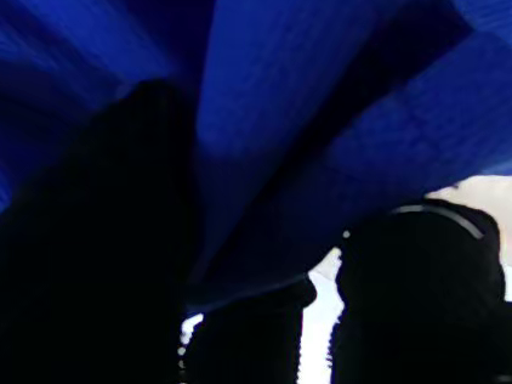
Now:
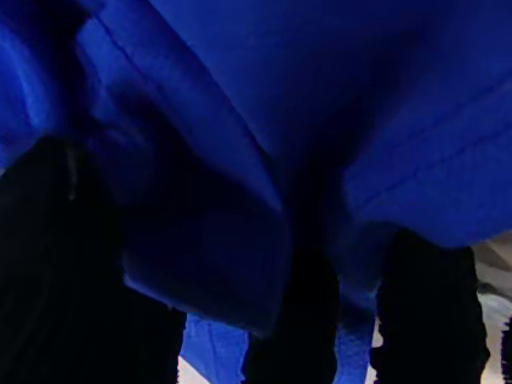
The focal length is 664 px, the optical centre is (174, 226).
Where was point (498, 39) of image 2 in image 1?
moved
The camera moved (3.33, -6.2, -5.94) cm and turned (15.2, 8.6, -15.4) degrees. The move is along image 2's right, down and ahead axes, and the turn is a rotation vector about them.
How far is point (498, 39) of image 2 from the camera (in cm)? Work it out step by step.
Same point in image 1: it moved, so can't triangulate
Depth by eye: about 8.8 cm
